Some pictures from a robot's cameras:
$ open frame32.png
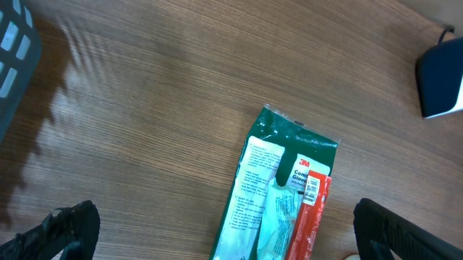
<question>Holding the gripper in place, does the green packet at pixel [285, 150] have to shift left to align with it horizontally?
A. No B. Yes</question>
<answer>B</answer>
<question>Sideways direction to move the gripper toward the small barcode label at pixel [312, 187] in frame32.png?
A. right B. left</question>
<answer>A</answer>
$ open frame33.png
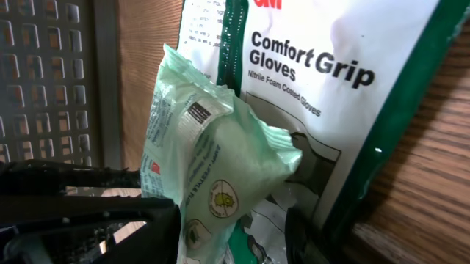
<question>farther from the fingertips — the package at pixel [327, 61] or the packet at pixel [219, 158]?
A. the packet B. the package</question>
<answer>B</answer>
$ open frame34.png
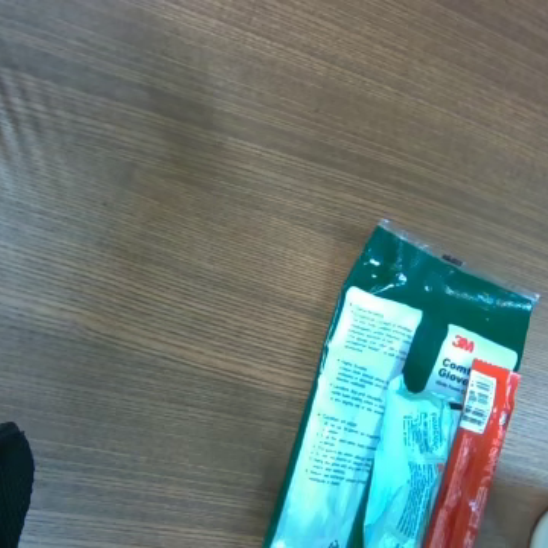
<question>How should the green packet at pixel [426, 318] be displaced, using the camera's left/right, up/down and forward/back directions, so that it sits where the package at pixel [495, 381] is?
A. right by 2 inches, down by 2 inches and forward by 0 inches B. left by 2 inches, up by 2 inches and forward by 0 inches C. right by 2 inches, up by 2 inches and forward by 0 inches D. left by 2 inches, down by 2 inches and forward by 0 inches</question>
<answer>A</answer>
